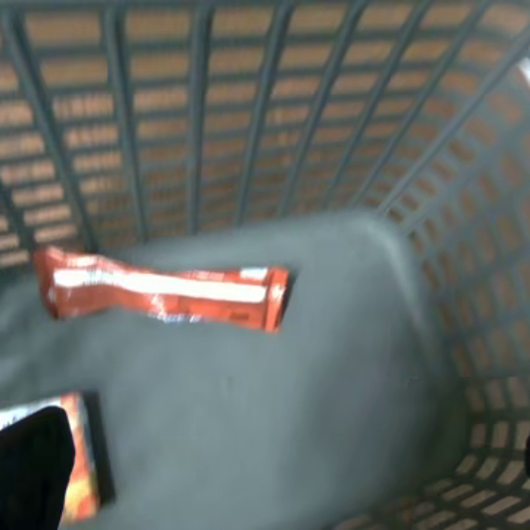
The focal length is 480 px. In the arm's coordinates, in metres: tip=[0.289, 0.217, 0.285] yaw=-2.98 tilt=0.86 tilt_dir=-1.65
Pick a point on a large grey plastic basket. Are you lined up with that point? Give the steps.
Large grey plastic basket: pixel (529, 125)
Going straight down, the gripper lands at: (193, 445)
Error right in the picture ≈ 0.163 m
Error up in the picture ≈ 0.174 m
Picture right, in the arm's axes = (cos(yaw), sin(yaw)) = (cos(-2.98), sin(-2.98)) = (-0.987, -0.161)
Picture up, in the arm's axes = (-sin(yaw), cos(yaw)) = (0.161, -0.987)
Move = error right × picture right + error up × picture up = 0.163 × (-0.987, -0.161) + 0.174 × (0.161, -0.987) = (-0.133, -0.198) m
Goal = tip + move = (0.289, 0.217) + (-0.133, -0.198) = (0.156, 0.019) m
Length of the move = √((-0.133)² + (-0.198)²) = 0.239 m
Lined up (within 0.02 m)? 0.239 ≥ 0.02, so no
